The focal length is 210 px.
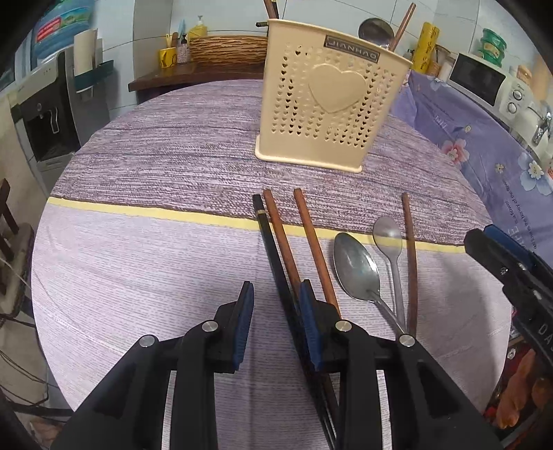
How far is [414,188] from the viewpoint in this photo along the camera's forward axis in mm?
255

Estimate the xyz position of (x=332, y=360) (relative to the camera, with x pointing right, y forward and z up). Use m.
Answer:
(0.019, 0.059, -0.045)

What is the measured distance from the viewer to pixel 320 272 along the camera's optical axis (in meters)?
0.149

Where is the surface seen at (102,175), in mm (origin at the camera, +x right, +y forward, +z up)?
(-209, 186, 62)

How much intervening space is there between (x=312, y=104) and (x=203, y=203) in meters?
0.138

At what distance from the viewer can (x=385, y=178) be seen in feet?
0.830

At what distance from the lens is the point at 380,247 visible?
16.7 centimetres

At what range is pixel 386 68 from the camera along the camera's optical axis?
13.8 cm

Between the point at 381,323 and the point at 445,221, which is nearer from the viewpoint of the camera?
the point at 381,323

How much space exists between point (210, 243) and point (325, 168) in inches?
6.26

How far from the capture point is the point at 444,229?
21.0cm

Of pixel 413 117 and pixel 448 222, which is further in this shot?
pixel 413 117

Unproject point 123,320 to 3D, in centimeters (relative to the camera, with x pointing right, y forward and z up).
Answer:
(-10.3, 10.5, -6.3)

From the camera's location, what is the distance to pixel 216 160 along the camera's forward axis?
22.1 centimetres

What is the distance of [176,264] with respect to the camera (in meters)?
0.139

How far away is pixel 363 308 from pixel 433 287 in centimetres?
8.8

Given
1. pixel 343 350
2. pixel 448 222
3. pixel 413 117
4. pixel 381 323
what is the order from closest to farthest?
1. pixel 343 350
2. pixel 381 323
3. pixel 448 222
4. pixel 413 117

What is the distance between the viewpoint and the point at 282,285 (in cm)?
13.9

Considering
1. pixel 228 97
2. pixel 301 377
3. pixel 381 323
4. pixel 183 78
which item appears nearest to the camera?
pixel 301 377

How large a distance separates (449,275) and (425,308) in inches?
2.52

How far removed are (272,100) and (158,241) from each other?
0.161 meters

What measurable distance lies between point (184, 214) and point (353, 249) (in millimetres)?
140

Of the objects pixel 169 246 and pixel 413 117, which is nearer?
pixel 169 246
